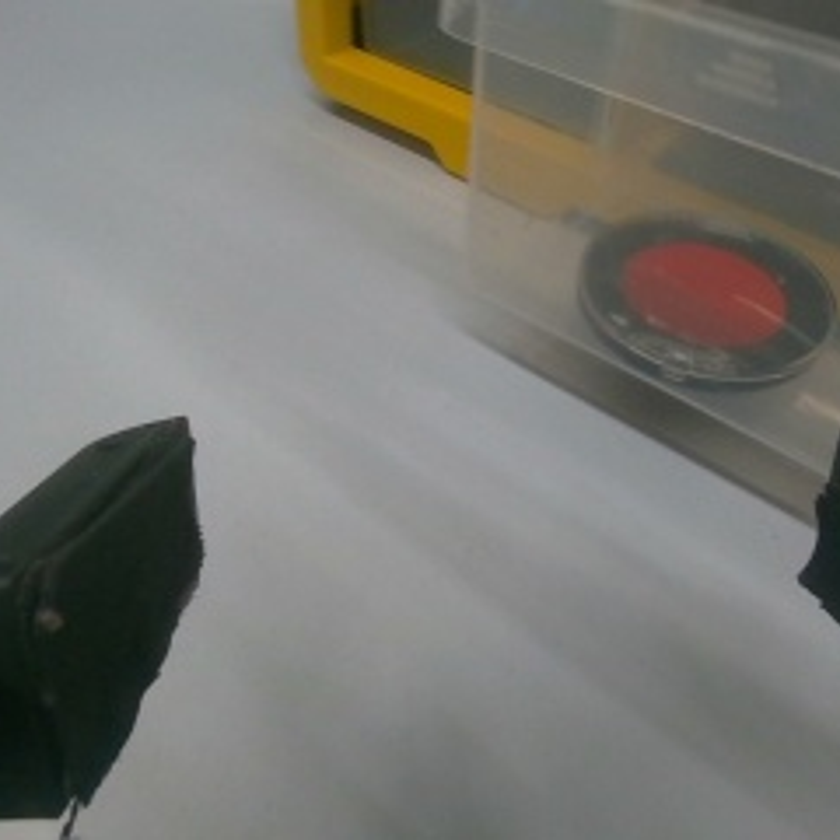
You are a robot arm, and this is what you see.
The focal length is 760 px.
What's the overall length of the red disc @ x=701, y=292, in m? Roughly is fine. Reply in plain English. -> The estimate for the length of the red disc @ x=701, y=292 is 0.03 m.
